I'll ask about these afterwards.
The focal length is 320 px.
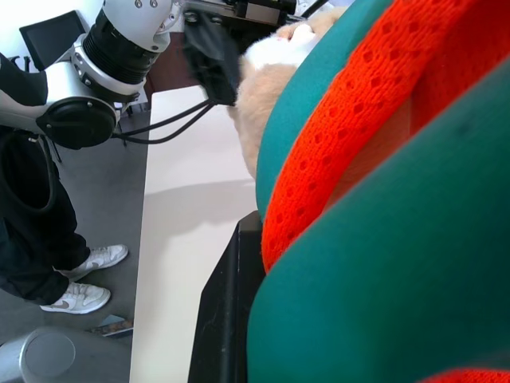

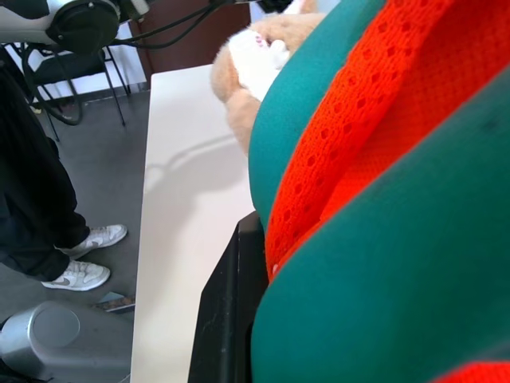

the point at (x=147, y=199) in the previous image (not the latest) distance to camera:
14.9 inches
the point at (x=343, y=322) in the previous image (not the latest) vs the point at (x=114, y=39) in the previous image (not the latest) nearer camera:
The point at (x=343, y=322) in the previous image (not the latest)
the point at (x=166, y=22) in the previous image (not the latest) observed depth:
9.2 inches
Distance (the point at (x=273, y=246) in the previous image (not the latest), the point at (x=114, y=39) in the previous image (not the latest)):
9.7 inches
